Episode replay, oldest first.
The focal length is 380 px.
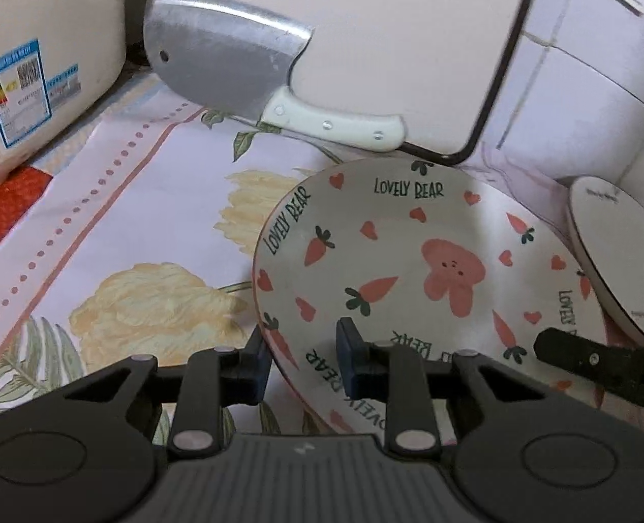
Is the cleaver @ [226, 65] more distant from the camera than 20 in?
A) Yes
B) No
B
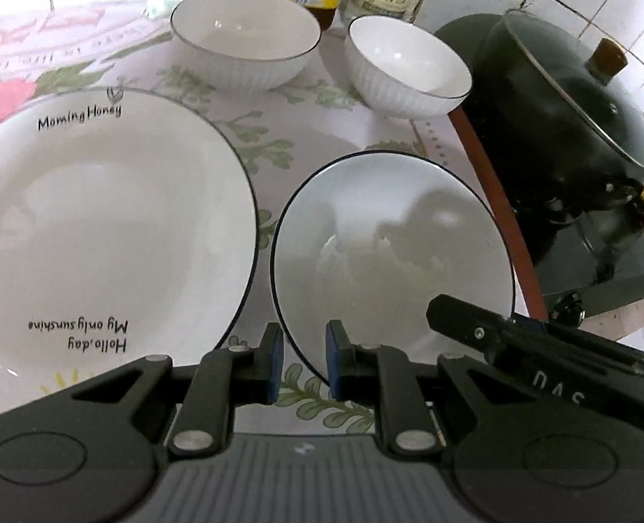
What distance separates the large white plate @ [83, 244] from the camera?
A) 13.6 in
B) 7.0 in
B
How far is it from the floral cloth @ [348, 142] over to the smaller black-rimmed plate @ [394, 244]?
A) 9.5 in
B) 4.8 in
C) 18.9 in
B
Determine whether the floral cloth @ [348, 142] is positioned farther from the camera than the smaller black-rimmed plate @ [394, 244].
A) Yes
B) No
A
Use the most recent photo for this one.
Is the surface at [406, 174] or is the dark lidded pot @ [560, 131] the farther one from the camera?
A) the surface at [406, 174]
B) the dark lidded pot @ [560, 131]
B
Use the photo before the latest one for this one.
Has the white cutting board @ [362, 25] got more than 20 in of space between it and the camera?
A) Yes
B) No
B
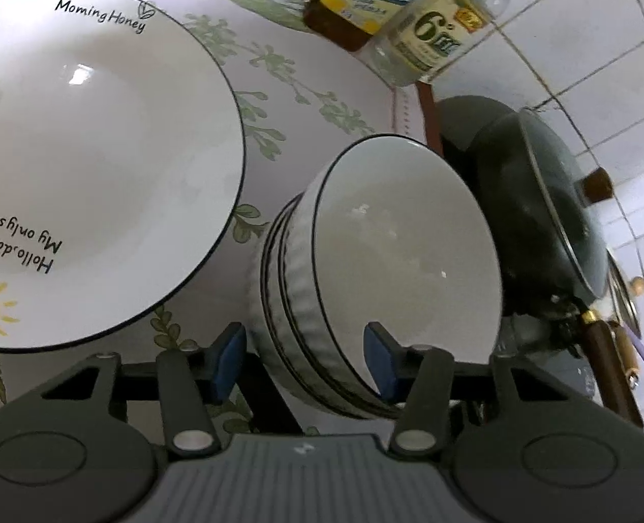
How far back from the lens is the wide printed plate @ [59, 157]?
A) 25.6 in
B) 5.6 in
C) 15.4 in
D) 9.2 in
B
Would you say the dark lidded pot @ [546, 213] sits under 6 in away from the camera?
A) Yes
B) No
B
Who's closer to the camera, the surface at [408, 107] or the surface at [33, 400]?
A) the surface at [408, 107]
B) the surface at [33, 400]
B
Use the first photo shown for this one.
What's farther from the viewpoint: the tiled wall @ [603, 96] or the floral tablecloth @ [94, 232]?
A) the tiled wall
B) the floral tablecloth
A
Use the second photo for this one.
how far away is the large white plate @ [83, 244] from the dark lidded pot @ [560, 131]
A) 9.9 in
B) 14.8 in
B
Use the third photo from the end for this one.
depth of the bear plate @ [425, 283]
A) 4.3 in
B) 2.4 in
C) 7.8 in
C
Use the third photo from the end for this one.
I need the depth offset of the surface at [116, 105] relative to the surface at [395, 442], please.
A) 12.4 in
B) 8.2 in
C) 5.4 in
B
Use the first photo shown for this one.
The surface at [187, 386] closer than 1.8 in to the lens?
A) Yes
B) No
B
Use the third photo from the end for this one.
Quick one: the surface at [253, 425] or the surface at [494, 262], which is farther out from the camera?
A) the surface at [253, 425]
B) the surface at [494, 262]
B
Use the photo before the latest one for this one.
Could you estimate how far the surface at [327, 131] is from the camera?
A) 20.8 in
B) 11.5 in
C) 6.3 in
B
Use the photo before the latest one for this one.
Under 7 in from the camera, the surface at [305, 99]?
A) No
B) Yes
A
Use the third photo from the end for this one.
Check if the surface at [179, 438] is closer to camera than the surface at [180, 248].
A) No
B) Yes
B
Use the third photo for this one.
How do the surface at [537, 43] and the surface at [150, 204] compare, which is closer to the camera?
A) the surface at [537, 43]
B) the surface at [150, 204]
B
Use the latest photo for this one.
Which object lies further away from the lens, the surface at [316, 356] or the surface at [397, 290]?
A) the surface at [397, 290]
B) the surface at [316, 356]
A
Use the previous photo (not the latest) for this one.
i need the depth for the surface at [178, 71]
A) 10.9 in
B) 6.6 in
A
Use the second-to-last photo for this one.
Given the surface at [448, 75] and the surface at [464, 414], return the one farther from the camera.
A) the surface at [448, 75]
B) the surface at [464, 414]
A
